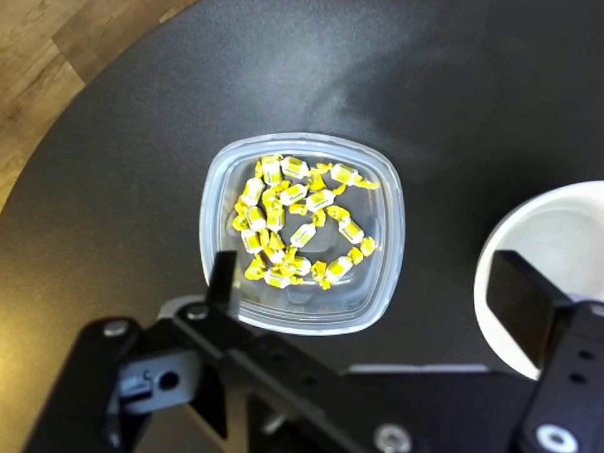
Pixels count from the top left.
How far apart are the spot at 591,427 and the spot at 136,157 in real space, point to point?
441 millimeters
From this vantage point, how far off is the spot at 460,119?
405 millimeters
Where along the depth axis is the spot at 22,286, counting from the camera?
500 millimeters
